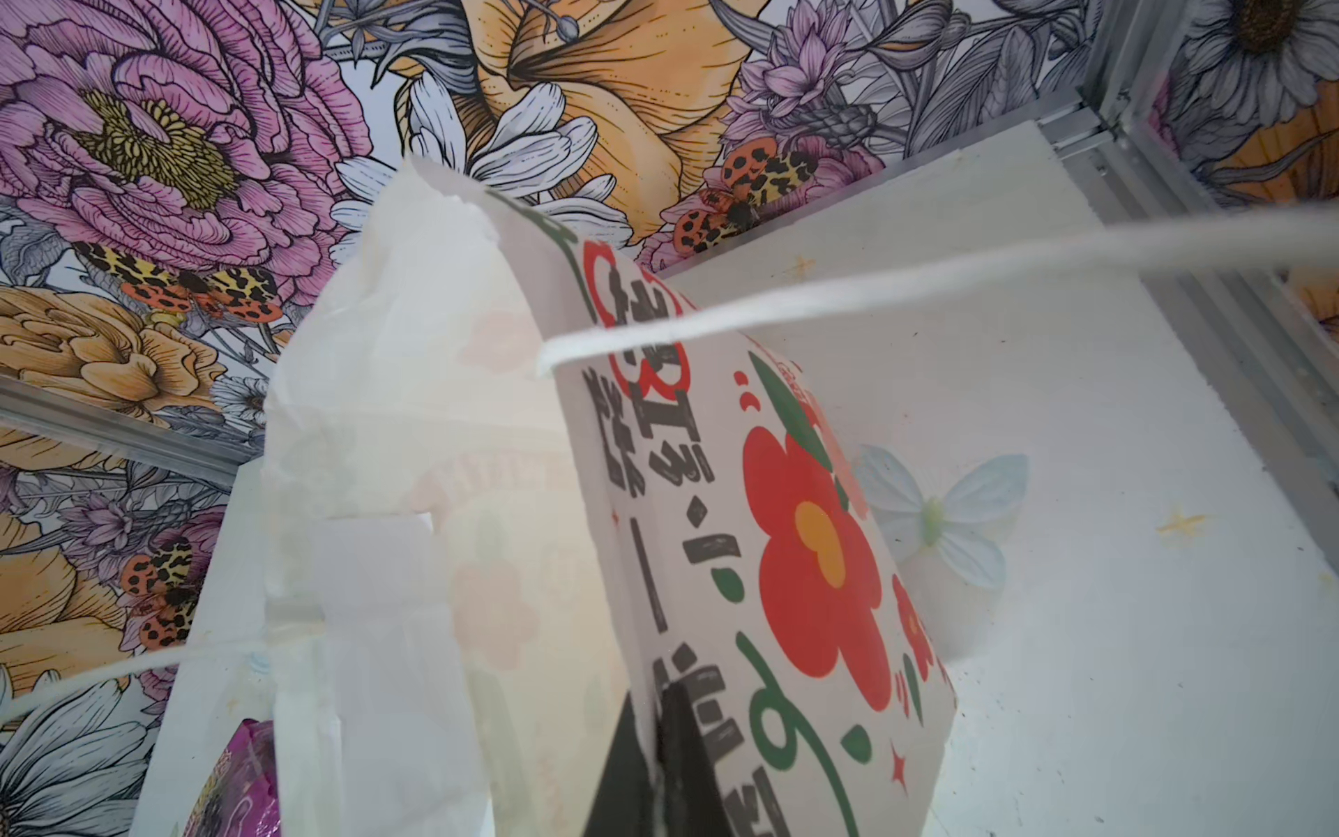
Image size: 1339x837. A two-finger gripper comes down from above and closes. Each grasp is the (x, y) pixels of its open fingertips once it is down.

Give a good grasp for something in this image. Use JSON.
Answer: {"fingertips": [[788, 279], [796, 330]]}

